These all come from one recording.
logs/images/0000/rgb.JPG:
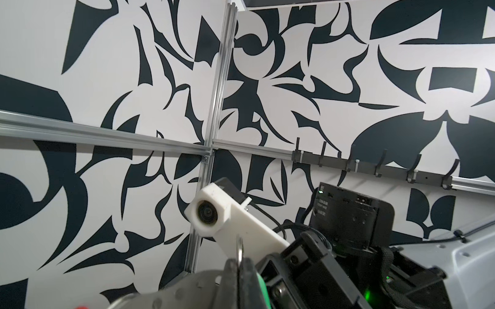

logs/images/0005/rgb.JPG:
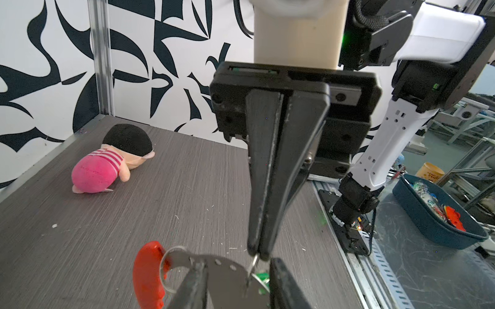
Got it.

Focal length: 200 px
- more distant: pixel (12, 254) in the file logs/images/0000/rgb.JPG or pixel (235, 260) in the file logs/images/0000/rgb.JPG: pixel (12, 254) in the file logs/images/0000/rgb.JPG
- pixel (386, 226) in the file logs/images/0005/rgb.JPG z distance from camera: 0.644 meters
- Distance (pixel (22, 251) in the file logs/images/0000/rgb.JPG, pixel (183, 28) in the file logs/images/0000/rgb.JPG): 0.568 meters
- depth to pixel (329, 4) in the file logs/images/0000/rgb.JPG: 0.698 meters
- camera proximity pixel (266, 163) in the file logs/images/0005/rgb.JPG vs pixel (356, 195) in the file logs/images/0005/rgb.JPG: pixel (266, 163) in the file logs/images/0005/rgb.JPG
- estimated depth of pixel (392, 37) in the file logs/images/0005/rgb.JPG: 0.190 meters
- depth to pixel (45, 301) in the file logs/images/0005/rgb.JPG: 0.272 meters
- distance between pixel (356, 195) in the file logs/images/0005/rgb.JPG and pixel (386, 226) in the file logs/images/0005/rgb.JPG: 0.232 meters
